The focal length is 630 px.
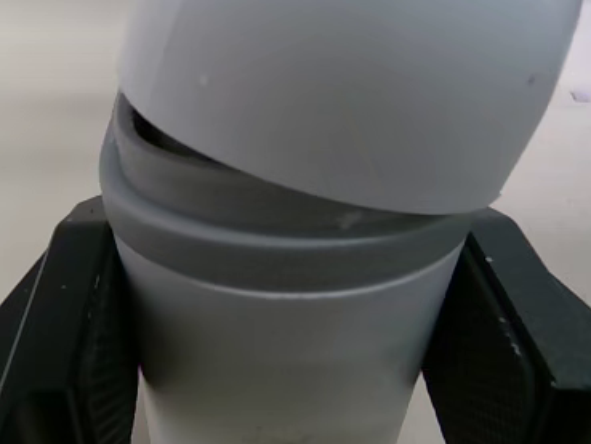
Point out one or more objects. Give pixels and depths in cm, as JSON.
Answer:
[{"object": "case", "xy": [343, 104], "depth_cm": 5.5}]

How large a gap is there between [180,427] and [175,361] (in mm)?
14

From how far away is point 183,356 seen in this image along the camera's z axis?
0.07 meters

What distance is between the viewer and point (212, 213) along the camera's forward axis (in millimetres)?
60

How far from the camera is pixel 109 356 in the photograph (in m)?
0.07

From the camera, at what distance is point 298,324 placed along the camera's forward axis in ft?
0.22

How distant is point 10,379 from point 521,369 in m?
0.05

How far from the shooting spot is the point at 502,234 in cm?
7.8

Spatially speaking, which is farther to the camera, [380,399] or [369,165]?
[380,399]

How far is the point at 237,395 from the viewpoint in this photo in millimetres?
75

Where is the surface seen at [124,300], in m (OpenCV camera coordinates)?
(-0.021, 0.009, 0.075)

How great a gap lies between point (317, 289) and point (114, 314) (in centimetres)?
2.4

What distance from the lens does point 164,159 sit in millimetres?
60

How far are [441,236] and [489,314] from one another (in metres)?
0.01

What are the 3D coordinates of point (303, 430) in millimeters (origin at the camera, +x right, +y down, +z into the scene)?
(1, 26, 80)

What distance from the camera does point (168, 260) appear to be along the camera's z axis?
63 millimetres
